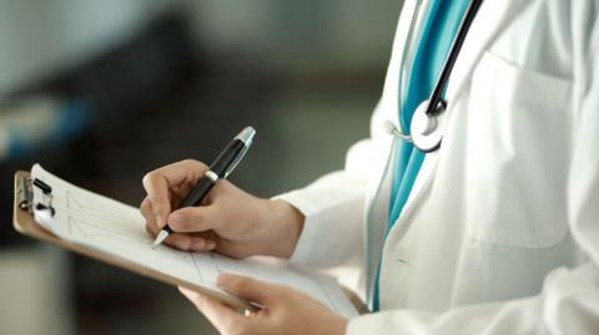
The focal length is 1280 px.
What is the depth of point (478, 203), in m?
1.034
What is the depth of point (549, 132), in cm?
100.0
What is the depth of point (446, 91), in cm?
108.3
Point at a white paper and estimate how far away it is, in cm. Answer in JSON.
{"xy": [164, 259], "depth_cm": 104.1}
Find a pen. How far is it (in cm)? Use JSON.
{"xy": [215, 173], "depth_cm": 115.0}
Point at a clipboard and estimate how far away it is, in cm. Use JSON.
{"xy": [45, 235], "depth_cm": 95.4}
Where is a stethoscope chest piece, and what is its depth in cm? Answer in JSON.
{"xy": [428, 126], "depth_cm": 107.8}
